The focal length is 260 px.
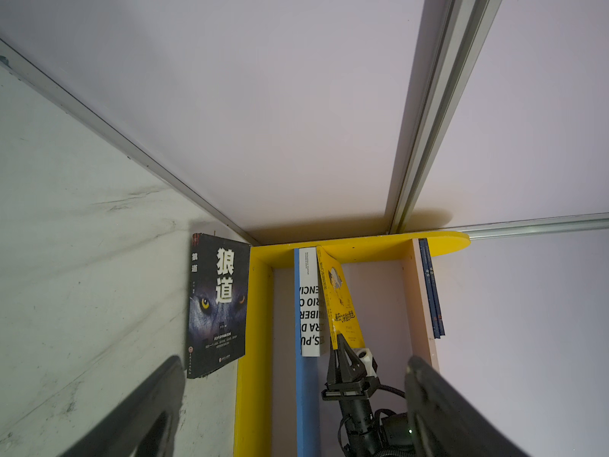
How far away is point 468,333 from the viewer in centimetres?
67.8

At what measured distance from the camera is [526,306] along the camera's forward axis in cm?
66.8

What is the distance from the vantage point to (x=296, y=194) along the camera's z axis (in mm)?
524

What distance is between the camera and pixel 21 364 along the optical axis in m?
0.207

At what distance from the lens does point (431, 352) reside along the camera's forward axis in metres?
0.503

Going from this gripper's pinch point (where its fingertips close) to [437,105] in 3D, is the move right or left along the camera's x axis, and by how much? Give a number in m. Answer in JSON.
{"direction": "right", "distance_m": 0.146}

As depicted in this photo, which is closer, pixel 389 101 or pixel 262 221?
pixel 389 101

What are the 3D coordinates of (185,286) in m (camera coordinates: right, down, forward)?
(-0.193, 0.087, 0.414)

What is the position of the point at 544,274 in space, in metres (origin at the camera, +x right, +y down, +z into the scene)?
(0.612, 0.109, 0.679)

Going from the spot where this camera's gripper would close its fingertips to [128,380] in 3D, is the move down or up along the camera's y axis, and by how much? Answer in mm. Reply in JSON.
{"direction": "down", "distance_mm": 119}

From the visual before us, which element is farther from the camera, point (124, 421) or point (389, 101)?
point (389, 101)

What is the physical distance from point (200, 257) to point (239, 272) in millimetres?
109

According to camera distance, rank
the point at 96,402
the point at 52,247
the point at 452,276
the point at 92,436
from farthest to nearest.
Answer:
the point at 452,276
the point at 96,402
the point at 52,247
the point at 92,436

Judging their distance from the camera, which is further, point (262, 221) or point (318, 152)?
point (262, 221)

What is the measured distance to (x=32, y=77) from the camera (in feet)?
0.782

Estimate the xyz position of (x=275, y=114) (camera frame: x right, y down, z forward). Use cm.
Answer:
(-3.8, -13.5, 32.3)

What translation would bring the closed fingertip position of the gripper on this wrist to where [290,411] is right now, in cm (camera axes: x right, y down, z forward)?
(-3.7, 42.0, 62.0)

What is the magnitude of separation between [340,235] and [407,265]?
205 mm

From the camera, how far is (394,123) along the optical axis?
34.4 cm

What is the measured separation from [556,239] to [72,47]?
3.308 feet

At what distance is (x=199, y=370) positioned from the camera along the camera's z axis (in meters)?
0.397

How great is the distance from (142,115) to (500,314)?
86.0 centimetres

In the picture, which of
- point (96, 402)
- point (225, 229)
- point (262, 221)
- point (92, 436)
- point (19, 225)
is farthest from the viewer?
point (262, 221)

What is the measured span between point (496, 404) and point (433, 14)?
2.540 ft

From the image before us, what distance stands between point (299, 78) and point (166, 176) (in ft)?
0.869

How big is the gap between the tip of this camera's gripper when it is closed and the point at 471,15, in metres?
0.267

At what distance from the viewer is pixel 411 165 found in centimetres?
38.4
